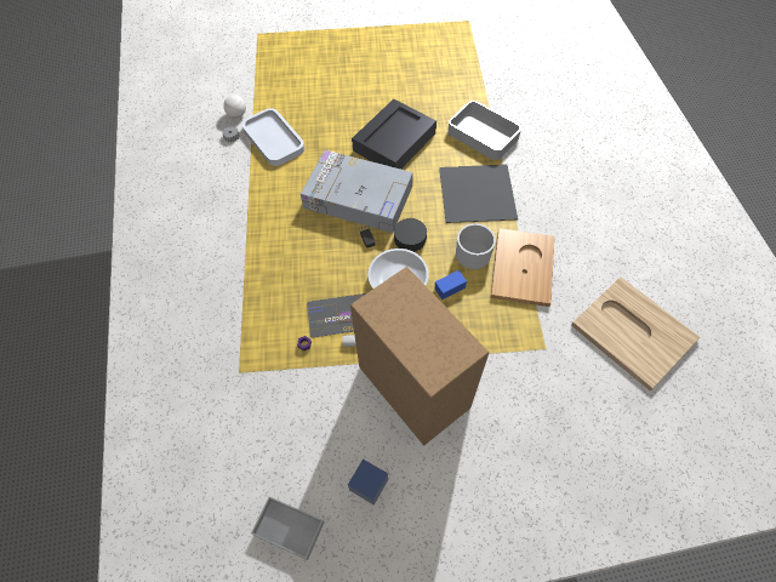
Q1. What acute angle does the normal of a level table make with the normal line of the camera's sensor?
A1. 30 deg

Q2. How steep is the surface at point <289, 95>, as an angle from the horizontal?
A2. 0 deg

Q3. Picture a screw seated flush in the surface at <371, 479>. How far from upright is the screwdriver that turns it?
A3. 0 deg

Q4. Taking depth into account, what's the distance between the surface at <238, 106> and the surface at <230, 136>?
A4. 5.2 centimeters

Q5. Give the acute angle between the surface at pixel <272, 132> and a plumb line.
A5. 90 deg

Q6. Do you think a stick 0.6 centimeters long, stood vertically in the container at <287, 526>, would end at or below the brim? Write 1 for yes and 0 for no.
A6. 1

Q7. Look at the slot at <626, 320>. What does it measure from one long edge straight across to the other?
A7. 3.0 centimeters

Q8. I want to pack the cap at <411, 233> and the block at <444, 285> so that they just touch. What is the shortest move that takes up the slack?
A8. 6.4 centimeters

